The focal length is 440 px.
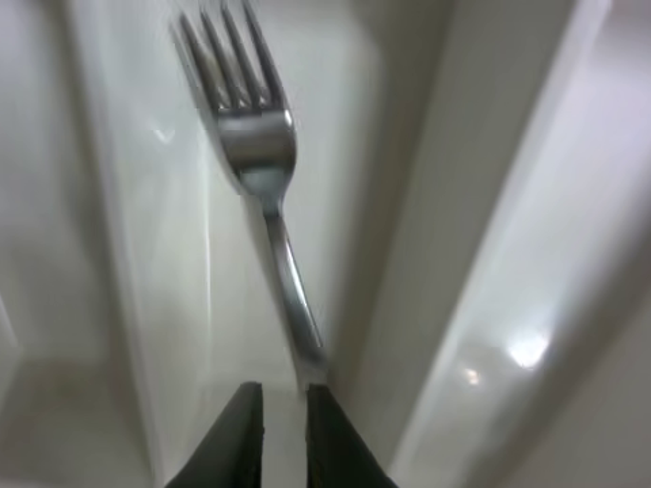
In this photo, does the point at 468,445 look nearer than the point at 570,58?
No

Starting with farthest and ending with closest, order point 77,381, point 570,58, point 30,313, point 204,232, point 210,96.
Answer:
point 77,381 → point 30,313 → point 204,232 → point 210,96 → point 570,58

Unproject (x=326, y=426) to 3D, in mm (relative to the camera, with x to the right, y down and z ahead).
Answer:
(0, 30, 72)

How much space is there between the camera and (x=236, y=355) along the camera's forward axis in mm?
218

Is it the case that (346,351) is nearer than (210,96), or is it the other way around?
(210,96)

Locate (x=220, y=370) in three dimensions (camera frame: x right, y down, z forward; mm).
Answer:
(-55, 66, 224)

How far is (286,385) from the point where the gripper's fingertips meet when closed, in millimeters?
139

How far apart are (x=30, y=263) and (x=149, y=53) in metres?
0.118

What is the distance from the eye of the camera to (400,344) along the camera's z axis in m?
0.181

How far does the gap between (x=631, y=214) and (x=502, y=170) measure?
0.080 metres

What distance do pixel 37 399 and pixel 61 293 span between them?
0.248ft

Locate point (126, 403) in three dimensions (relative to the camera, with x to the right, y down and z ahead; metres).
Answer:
(-0.108, 0.087, 0.228)

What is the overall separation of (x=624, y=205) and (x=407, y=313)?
0.085 m

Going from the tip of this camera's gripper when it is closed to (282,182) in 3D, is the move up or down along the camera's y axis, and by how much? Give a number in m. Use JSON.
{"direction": "up", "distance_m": 0.057}

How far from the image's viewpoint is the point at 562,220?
0.170m

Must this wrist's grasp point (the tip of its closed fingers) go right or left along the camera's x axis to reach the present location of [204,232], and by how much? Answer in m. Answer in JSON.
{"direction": "left", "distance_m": 0.040}

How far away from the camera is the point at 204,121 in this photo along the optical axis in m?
0.148

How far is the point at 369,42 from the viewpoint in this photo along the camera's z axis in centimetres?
13.5

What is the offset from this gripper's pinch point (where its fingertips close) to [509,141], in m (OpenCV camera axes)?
(0.056, -0.060, 0.022)

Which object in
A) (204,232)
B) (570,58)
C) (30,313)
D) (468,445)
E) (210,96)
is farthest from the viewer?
(468,445)

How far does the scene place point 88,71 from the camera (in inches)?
5.40

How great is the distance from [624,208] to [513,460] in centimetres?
15.9

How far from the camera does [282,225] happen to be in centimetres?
17.2

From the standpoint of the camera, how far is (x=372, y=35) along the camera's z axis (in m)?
0.134

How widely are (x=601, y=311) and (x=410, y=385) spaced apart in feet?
0.287

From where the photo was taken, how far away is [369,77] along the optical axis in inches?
5.55
